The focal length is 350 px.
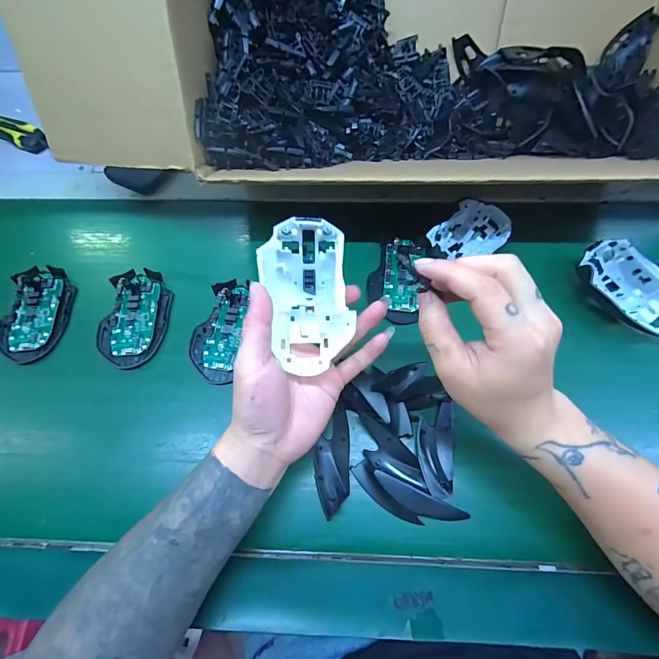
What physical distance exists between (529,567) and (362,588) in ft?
0.465

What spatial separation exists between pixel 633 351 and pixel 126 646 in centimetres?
50.3

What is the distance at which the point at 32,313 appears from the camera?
15.66 inches

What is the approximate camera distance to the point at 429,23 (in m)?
0.429

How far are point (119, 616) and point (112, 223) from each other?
43.3 centimetres

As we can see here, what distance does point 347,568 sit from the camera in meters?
0.302

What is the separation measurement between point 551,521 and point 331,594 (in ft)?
0.657

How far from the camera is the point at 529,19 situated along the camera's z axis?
16.32 inches

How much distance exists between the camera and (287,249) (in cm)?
27.6

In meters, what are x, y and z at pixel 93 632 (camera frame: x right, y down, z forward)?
(-0.148, 0.190, 0.222)

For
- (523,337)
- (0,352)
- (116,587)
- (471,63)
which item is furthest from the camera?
(471,63)

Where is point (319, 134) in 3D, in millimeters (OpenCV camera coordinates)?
(-11, -200, 362)

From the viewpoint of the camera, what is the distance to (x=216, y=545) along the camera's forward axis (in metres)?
0.249

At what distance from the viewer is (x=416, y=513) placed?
1.002 feet

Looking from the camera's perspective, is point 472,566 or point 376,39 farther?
point 376,39

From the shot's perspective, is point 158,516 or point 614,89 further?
point 614,89

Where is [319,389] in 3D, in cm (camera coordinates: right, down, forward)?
(-0.8, 4.8, 28.1)

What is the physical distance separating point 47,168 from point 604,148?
74.0 centimetres

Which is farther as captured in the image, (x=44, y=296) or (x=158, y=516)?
(x=44, y=296)

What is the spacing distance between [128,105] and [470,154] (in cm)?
36.4

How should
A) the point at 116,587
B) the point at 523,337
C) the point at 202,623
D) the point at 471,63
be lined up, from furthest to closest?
the point at 471,63, the point at 202,623, the point at 116,587, the point at 523,337

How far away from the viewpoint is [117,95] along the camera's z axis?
0.321 meters

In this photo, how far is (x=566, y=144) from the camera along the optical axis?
41.0cm
